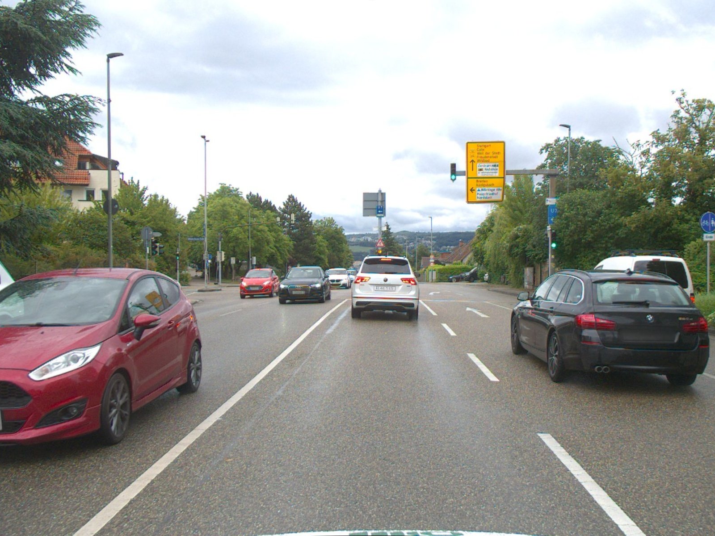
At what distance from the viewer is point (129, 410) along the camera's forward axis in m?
6.48

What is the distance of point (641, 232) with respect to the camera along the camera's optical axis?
3434 cm

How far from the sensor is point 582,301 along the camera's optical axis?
903 cm

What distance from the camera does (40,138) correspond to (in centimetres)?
2274

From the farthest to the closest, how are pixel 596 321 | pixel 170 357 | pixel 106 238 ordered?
pixel 106 238
pixel 596 321
pixel 170 357

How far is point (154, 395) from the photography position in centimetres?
710

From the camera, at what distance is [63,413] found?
599 cm

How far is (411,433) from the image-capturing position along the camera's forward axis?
21.5ft

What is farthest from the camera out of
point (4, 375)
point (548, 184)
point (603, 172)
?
point (548, 184)

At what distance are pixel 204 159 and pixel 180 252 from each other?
16.0 metres

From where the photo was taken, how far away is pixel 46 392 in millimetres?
6039

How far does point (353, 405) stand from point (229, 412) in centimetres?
132

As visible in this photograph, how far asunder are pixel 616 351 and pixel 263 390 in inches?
164

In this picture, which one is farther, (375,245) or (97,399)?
(375,245)

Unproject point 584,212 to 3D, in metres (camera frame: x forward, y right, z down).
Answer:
(34.10, 10.80, -2.50)

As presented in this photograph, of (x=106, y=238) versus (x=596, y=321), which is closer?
(x=596, y=321)

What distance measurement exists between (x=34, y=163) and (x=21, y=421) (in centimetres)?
1663

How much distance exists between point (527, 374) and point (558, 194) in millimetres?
30962

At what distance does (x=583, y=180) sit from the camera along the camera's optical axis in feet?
122

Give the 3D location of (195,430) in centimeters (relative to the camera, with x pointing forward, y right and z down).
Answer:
(672, -150, 144)

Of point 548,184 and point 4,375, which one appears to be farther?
point 548,184

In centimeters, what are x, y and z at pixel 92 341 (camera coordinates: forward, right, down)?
(645, -235, 62)

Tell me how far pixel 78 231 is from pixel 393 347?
2377cm
